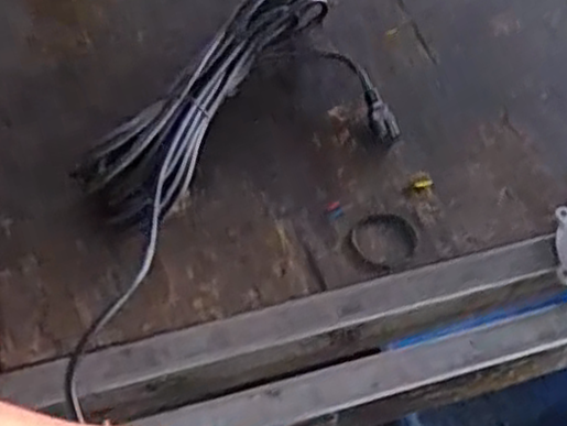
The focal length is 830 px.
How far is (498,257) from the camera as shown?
73.8 cm

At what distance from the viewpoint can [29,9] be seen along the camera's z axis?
1.021 metres

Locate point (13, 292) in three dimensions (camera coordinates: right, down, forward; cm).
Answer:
(-22.4, 6.5, 73.1)

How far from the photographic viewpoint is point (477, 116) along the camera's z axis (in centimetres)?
87.2

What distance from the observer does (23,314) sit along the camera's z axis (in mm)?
715

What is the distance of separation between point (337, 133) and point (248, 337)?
25.1 centimetres

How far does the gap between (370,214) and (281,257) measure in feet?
0.315

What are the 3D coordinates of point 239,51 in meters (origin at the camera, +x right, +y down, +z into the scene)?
(-0.045, -0.165, 0.845)

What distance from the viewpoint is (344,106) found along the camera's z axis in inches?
33.92

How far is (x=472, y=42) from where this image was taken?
0.954m

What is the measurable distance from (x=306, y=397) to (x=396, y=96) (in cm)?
36.1

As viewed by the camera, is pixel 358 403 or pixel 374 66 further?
pixel 374 66

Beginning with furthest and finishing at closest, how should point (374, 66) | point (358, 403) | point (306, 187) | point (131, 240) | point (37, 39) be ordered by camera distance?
point (37, 39) → point (374, 66) → point (306, 187) → point (131, 240) → point (358, 403)

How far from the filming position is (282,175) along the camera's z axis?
828 mm

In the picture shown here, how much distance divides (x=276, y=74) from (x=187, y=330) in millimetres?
311

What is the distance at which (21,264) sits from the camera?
74.4cm

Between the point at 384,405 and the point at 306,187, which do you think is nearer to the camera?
the point at 384,405

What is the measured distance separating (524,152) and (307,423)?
35.7 centimetres

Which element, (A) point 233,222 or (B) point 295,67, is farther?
(B) point 295,67

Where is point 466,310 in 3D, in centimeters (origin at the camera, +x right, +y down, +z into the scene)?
(16.4, 8.8, 74.6)

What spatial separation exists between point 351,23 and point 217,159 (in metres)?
0.242

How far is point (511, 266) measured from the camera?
73.3cm

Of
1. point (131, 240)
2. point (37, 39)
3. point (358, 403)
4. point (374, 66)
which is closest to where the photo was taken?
point (358, 403)
